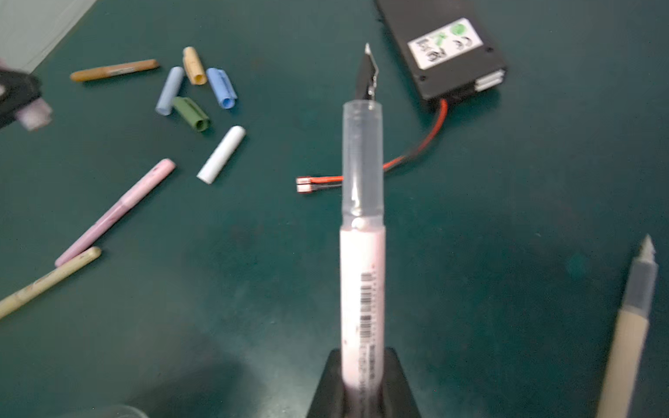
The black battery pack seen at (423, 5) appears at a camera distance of 24.8 centimeters.
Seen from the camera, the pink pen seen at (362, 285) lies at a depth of 8.0 centimeters.
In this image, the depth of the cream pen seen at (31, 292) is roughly 30.6 centimeters.
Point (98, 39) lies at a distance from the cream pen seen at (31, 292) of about 36.2 centimeters.
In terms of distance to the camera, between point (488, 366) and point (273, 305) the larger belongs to point (273, 305).
